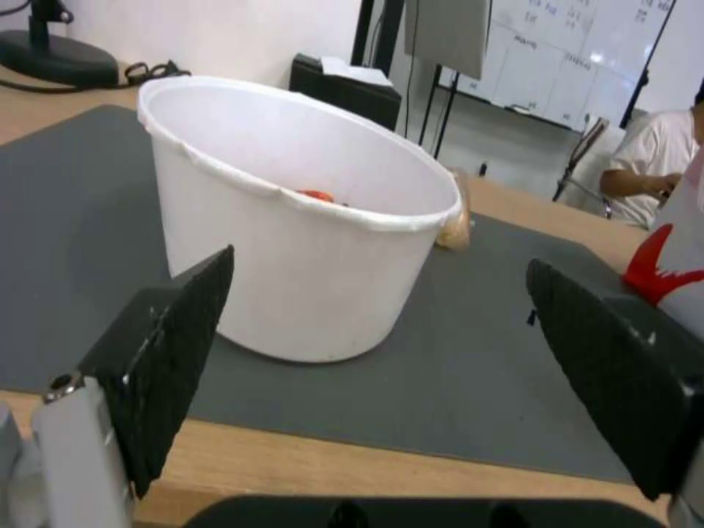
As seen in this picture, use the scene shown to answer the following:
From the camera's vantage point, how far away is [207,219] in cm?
19.0

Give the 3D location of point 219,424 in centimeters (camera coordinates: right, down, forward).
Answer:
(-7.1, 6.4, 18.7)

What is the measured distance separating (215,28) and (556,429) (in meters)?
0.72

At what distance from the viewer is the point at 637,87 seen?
8.723 feet

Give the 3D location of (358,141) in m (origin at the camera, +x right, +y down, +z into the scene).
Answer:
(0.007, -0.093, 0.354)

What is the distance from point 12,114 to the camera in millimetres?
374

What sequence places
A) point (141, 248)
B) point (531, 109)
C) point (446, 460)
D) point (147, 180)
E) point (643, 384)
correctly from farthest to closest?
point (531, 109), point (147, 180), point (141, 248), point (446, 460), point (643, 384)

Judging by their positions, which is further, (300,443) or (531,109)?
(531,109)

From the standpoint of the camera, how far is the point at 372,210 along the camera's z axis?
1.127ft

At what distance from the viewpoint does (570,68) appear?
2.57 metres

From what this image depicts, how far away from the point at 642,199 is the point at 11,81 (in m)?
2.13

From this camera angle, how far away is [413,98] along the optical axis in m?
2.69

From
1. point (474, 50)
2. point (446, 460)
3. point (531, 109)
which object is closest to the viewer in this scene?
point (446, 460)

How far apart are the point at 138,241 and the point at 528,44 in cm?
287.8

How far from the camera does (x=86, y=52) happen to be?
21.12 inches

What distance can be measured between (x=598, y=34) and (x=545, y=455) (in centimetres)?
308.4

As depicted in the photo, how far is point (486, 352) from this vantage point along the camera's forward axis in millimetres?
305

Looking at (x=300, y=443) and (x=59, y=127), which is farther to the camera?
(x=59, y=127)

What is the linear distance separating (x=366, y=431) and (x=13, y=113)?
17.98 inches

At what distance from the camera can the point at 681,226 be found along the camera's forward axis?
0.45 m

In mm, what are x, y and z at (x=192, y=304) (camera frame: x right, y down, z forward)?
(-41, 8, 91)

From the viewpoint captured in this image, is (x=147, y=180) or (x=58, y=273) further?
(x=147, y=180)

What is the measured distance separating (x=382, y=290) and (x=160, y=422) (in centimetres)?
15.5
